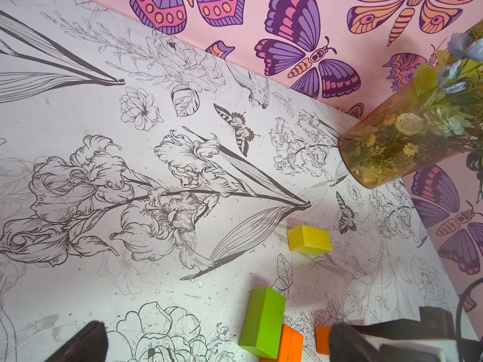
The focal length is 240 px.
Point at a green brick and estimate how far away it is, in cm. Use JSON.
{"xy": [260, 336], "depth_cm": 24.1}
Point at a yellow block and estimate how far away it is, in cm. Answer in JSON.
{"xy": [307, 239], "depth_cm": 33.6}
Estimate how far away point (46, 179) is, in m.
0.225
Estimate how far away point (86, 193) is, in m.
0.237
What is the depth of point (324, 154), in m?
0.522
